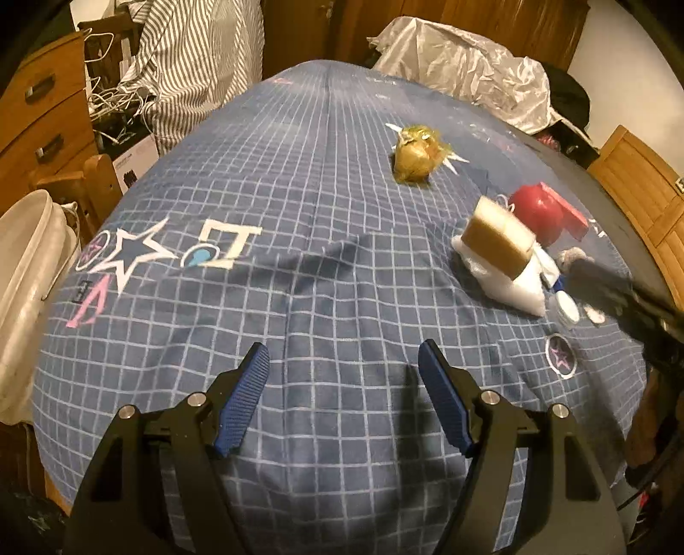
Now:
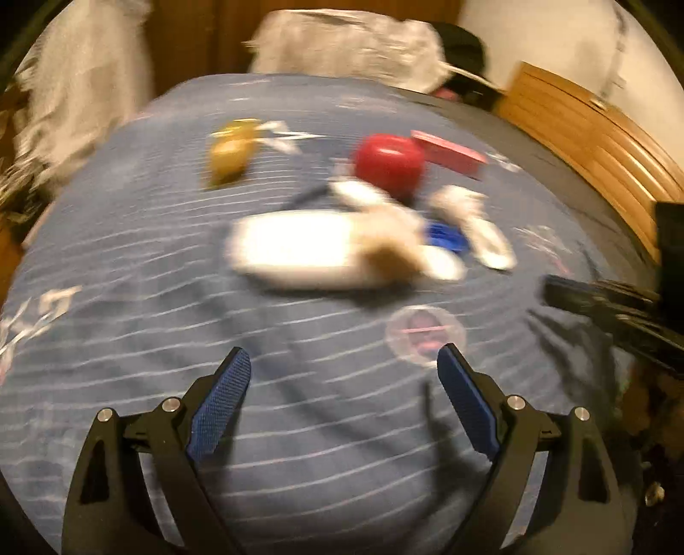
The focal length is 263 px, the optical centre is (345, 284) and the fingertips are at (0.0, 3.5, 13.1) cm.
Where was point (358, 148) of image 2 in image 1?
[517, 191]
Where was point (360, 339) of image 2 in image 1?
[531, 347]
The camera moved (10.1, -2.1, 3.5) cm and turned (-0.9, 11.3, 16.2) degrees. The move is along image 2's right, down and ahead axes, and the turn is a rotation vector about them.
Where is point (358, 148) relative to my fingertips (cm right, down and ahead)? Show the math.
In image 1: (517, 191)
Lens distortion: too large to triangulate
Estimated depth ≈ 23.0 cm
Right of the camera ≈ 1.2 cm
Down from the camera ≈ -13.1 cm
From the fingertips = (right, down, depth) - fingertips = (1.2, -13.1, 23.0) - (0.0, 3.5, 13.1) = (1.2, -16.6, 9.9) cm
Between the fingers? no
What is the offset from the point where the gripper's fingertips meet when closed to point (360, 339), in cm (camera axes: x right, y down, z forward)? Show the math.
In image 1: (531, 347)
Lens distortion: too large to triangulate
Estimated depth ≈ 13.8 cm
Right of the camera = (x - centre x) * depth / focal length = (360 - 345) * 13.8 / 263 = 0.8 cm
Down from the camera = (y - centre y) * depth / focal length = (339 - 284) * 13.8 / 263 = 2.9 cm
From the fingertips = (right, down, depth) - fingertips = (0.8, 2.9, 13.8) - (0.0, 3.5, 13.1) = (0.8, -0.6, 0.7) cm
Between the fingers? maybe
